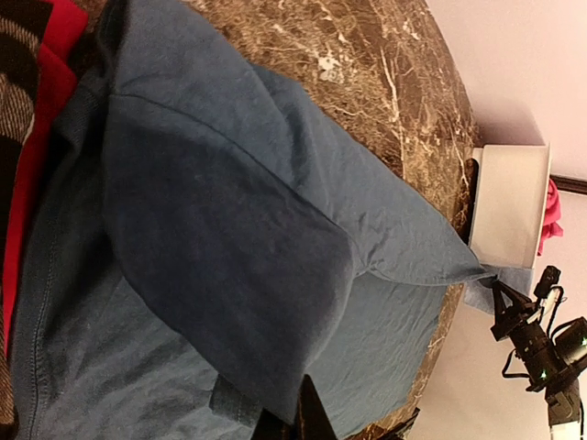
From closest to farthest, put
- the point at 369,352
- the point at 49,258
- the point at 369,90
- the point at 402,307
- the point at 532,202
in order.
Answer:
the point at 49,258 → the point at 369,90 → the point at 369,352 → the point at 402,307 → the point at 532,202

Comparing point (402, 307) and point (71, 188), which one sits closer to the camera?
point (71, 188)

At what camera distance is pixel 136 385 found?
0.162m

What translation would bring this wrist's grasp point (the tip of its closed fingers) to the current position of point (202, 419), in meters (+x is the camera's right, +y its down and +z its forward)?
(-0.067, 0.098, 0.111)

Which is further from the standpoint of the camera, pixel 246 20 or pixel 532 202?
pixel 532 202

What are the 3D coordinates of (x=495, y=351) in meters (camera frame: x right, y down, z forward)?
(0.562, 0.349, 0.662)

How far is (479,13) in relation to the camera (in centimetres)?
33.9

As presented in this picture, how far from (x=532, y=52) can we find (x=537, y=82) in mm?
78

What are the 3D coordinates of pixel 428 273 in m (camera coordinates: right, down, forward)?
(0.204, 0.075, 0.414)

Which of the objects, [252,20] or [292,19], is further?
[292,19]

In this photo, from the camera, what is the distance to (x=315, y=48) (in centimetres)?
21.9

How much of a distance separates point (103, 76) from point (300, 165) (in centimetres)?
12.4

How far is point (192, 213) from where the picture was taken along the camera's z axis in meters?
0.127

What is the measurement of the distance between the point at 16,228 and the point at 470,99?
2.367 ft

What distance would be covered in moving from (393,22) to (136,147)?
1.038 ft

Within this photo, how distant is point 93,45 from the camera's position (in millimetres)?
118

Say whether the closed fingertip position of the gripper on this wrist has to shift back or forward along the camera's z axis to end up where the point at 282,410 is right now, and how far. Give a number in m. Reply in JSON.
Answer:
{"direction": "back", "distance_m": 0.022}

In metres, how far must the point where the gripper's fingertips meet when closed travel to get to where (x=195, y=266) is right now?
0.059

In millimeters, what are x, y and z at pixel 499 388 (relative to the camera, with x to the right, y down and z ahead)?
(566, 442, 617)

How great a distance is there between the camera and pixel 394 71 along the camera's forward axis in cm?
30.3

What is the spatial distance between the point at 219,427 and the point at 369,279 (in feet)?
0.699

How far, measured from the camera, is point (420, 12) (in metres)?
0.332

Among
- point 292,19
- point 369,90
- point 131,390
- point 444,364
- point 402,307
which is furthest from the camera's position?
point 444,364

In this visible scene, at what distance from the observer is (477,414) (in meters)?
0.629

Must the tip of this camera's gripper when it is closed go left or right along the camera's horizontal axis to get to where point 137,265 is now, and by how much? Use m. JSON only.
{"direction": "left", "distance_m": 0.061}

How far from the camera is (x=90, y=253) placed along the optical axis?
12.8cm

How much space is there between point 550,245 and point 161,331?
93.3cm
